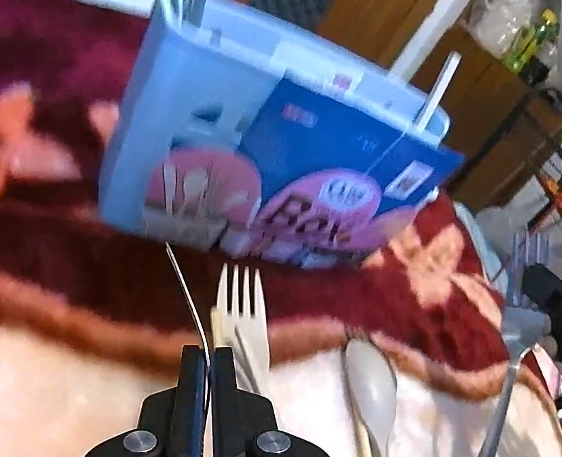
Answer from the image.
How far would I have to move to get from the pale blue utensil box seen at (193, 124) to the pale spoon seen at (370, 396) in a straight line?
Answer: It comes to 15.2 centimeters.
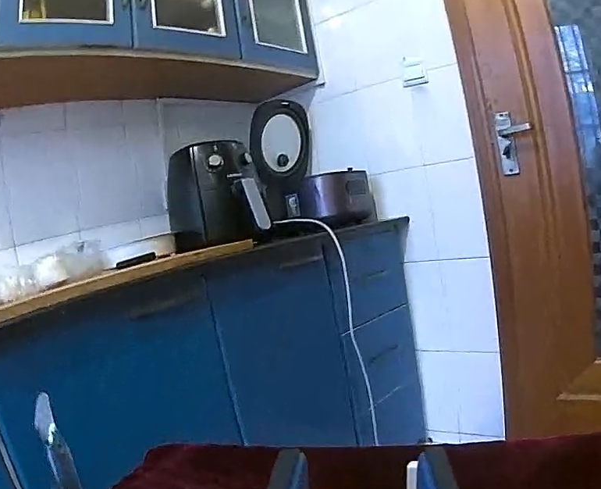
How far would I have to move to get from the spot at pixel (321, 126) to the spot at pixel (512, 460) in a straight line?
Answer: It comes to 141.9 centimeters.
